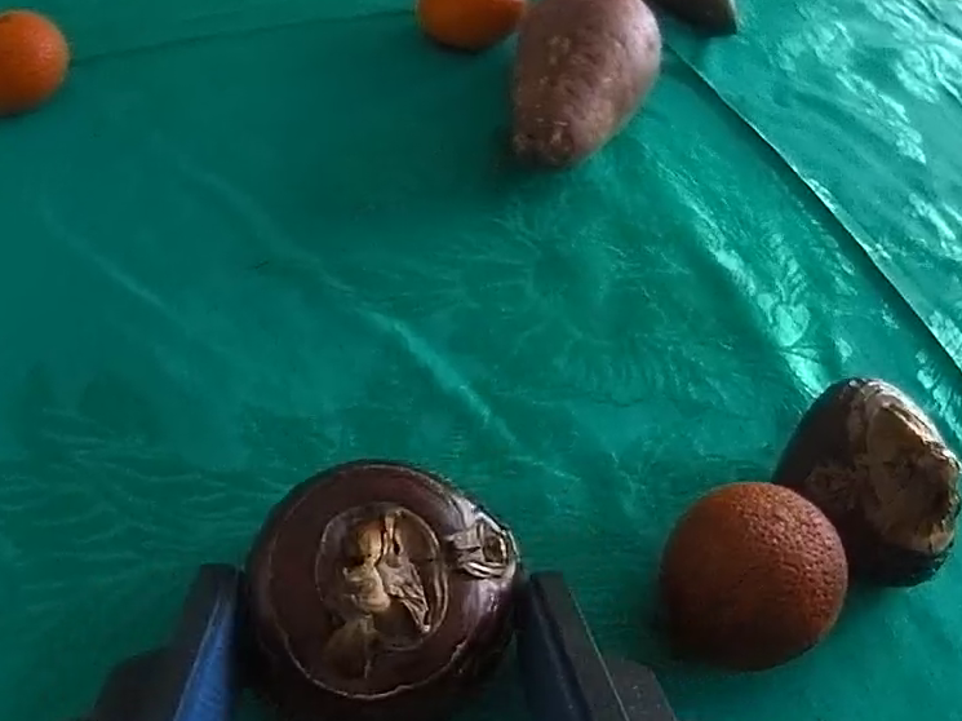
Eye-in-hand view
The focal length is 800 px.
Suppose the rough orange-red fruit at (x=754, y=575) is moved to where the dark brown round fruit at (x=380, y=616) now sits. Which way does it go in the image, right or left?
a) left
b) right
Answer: a)
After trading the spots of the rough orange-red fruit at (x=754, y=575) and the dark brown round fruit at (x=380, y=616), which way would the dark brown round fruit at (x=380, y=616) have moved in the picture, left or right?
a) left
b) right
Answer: b)
